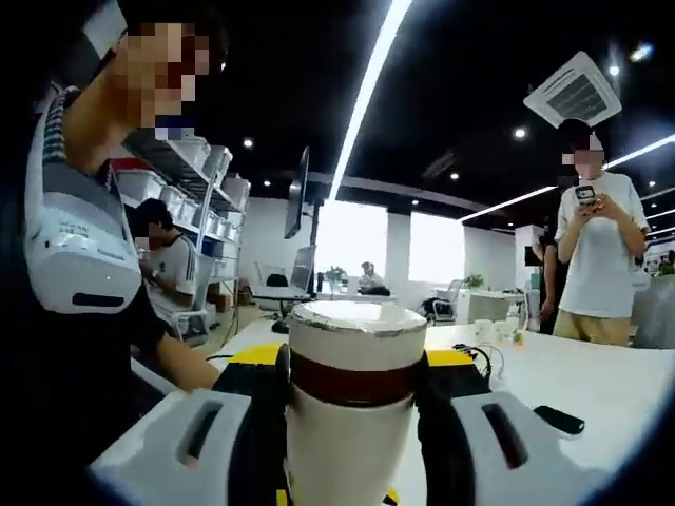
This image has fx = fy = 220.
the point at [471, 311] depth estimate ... 118.0 inches
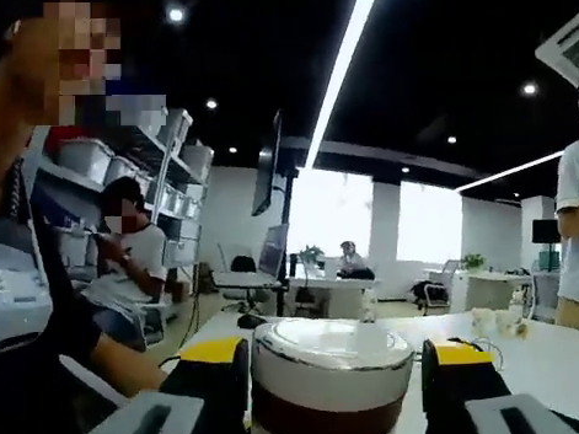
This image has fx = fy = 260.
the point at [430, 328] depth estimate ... 29.9 inches
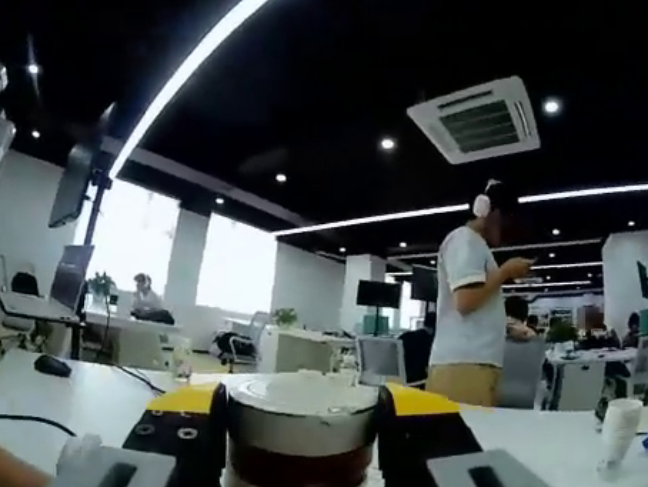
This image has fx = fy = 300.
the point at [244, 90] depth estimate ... 100.5 inches
